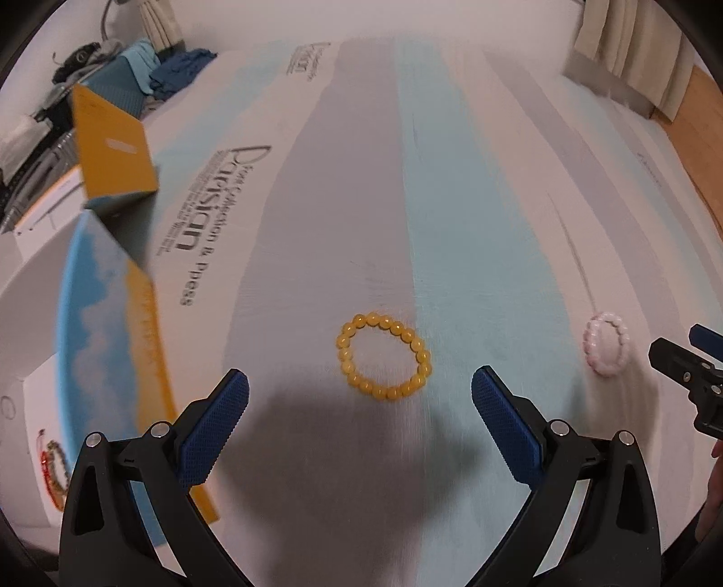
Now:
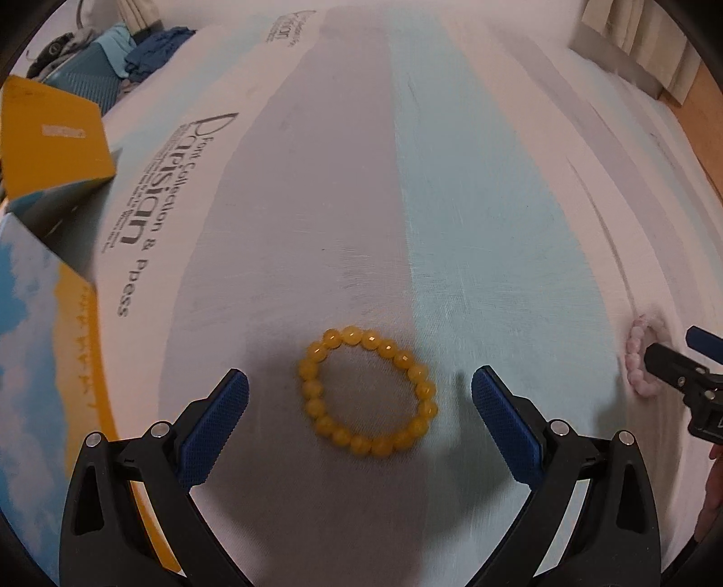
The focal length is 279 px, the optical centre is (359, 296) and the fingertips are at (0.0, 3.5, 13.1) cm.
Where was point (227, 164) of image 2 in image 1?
[269, 192]
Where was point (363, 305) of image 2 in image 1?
[380, 299]
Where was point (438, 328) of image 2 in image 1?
[433, 315]
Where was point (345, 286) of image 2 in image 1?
[367, 286]
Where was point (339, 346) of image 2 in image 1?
[364, 326]
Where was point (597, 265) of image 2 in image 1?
[561, 274]
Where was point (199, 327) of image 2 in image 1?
[259, 313]
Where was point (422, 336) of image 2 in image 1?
[420, 320]
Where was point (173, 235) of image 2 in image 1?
[229, 246]
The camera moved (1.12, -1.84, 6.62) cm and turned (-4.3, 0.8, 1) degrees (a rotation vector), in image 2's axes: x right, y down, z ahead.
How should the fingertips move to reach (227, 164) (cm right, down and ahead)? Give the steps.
In image 1: (269, 192)
Lens distortion: too large to triangulate
Depth ≈ 20.7 cm
Right of the camera ≈ -11.7 cm
Down from the camera ≈ -11.7 cm
Offset = (right, down, depth) − fingertips = (-11.7, -11.7, 20.7) − (0.0, 3.5, 13.1) = (-11.7, -15.2, 7.6) cm
If I closed now, would that point be between the fingertips? no
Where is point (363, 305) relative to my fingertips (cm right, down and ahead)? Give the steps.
In image 1: (380, 299)
Lens distortion: small
Corrected for the turn = (380, 299) rotated by (4.3, -0.8, -1) degrees = (376, 278)
Shift in y = 278 − 305 = -27 px
Pixels from centre = 278 − 296 = -18 px
Depth = (focal length × move down − pixels from centre × move ahead) / shift = (279 × (-1.84) − (-18) × 6.62) / (-27) = (-513.36 − (-119.16)) / (-27) = -394.2 / (-27) = 14.6 cm
Right of the camera = (x − centre x) × depth / focal length = (363 − 359) × 14.6 / 279 = 0.2 cm
Down from the camera = (y − centre y) × depth / focal length = (305 − 296) × 14.6 / 279 = 0.5 cm
Offset = (right, down, depth) − fingertips = (0.2, 0.5, 14.6) − (0.0, 3.5, 13.1) = (0.2, -3.0, 1.5) cm
If I closed now, would that point be between the fingertips? no
